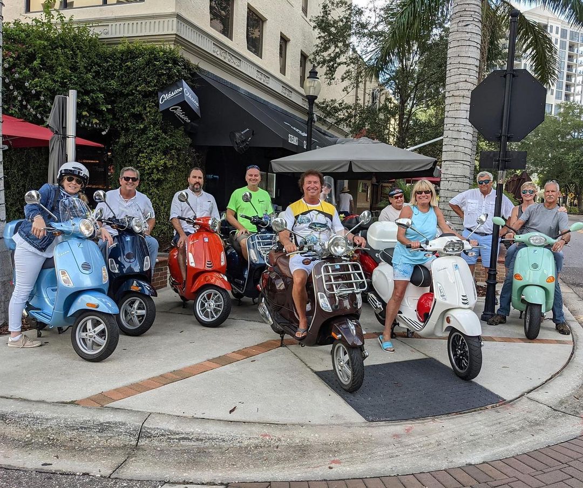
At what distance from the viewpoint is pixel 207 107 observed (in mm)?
10633

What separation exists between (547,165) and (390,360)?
58.7 meters

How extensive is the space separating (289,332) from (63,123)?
14.0ft

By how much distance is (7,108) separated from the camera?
9.51m

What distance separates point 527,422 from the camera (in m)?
3.61

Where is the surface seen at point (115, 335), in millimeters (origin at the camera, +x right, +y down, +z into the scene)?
(-1584, 820, 4230)

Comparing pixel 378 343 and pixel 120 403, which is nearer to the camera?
pixel 120 403

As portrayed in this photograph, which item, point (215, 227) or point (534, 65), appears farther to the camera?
point (534, 65)

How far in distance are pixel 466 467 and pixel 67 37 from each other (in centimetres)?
1047

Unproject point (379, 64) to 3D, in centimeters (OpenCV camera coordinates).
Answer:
(258, -524, 1376)

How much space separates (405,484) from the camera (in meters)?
2.81

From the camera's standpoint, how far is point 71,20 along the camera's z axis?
10086 millimetres

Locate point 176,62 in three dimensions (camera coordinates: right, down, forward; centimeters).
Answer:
(-241, -381, 988)

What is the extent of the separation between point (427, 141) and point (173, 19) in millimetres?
10170

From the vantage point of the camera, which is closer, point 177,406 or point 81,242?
point 177,406

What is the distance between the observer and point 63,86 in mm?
9609

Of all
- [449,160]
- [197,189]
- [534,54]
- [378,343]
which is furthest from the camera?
[534,54]

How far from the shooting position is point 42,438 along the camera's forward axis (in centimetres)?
317

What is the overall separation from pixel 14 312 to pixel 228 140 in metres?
6.61

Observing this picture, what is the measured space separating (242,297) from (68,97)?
370 cm

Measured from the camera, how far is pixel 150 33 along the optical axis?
33.8 ft

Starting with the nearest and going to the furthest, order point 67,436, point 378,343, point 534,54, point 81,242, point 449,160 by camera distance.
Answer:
point 67,436, point 81,242, point 378,343, point 449,160, point 534,54

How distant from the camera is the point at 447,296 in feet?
14.1
